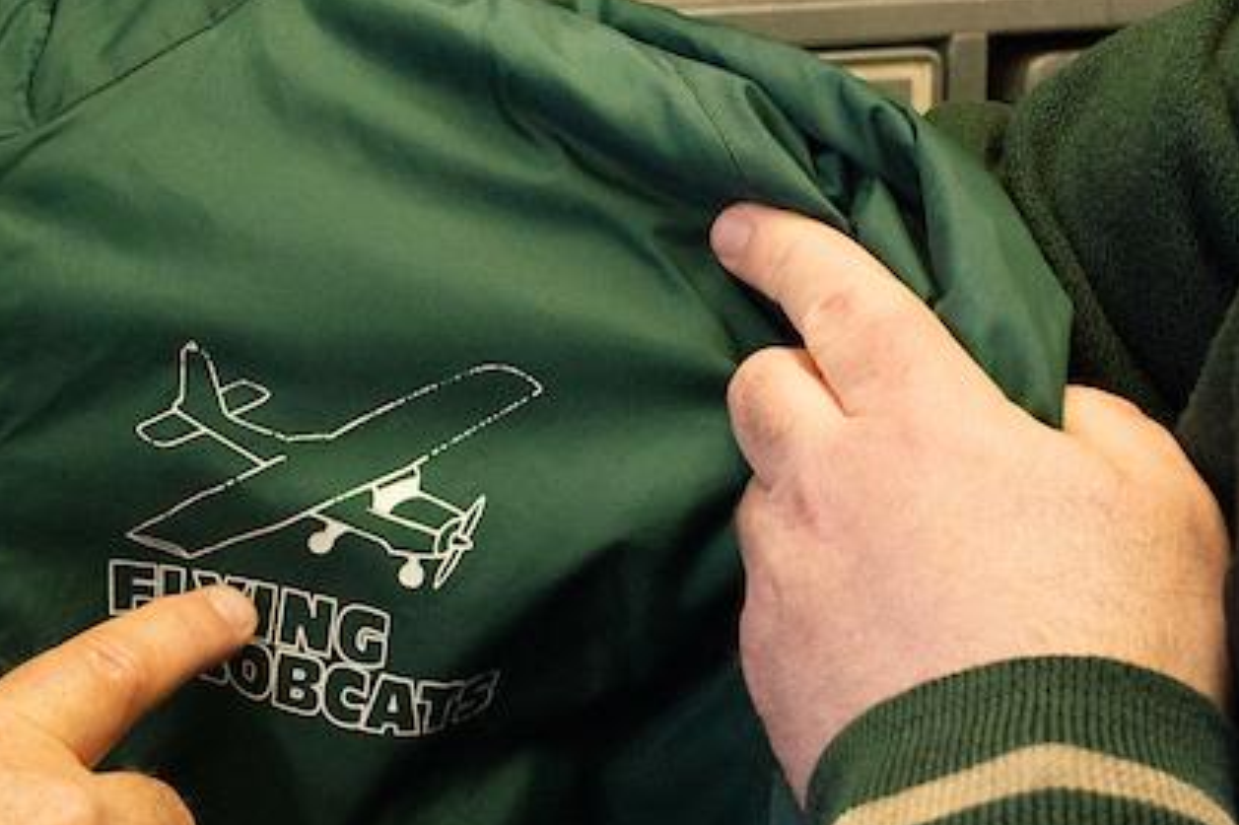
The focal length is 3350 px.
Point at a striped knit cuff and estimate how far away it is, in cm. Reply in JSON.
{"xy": [1027, 802], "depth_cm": 75.6}
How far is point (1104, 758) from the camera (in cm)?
76.5
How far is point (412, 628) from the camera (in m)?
0.921
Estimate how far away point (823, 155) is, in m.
0.939
